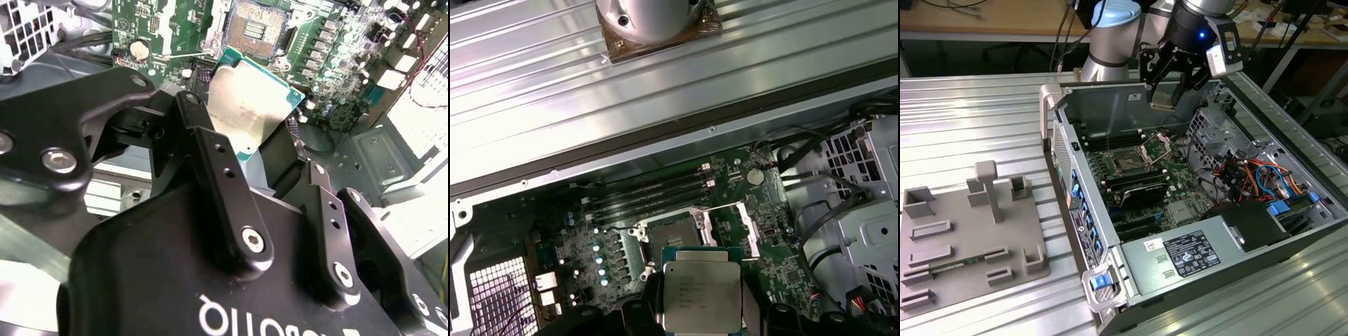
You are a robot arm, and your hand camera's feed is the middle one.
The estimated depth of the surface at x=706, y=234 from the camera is 13 inches.
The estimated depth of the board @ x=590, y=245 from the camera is 13 inches.
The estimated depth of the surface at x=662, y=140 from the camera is 8 inches.
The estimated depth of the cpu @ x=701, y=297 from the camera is 6 inches.
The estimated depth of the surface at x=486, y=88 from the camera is 15 inches.
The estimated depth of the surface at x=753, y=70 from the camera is 14 inches.
